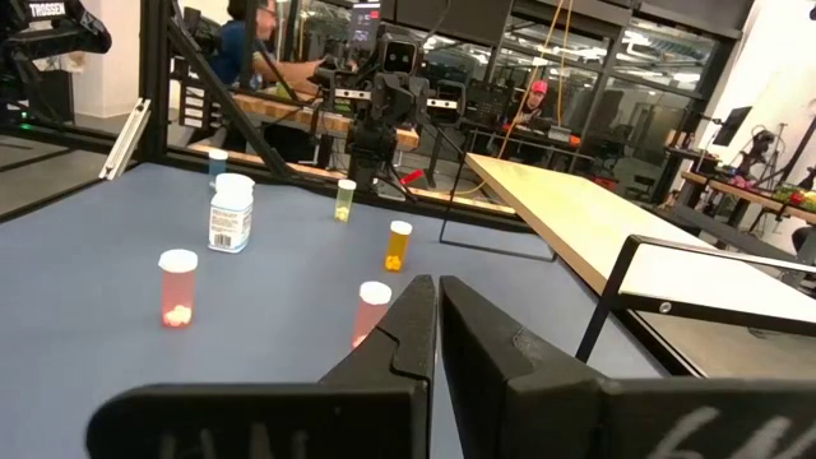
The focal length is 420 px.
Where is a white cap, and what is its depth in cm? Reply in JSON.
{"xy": [176, 260], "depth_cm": 33.0}
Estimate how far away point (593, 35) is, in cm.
403.3
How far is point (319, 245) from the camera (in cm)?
56.1
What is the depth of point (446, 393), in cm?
34.6
